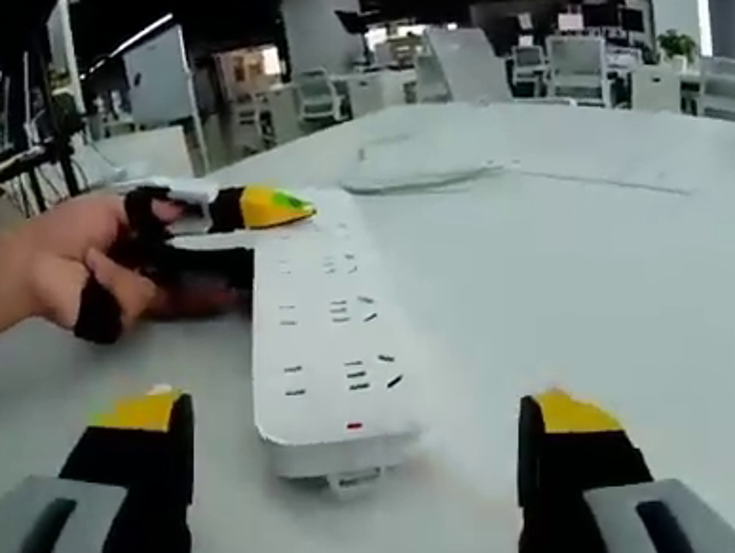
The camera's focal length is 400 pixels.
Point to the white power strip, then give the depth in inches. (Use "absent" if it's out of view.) x=329, y=346, 5.9 in
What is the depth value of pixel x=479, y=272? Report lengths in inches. 11.2 in
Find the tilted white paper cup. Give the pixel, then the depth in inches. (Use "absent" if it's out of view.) absent
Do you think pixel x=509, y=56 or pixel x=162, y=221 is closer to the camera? Pixel x=162, y=221
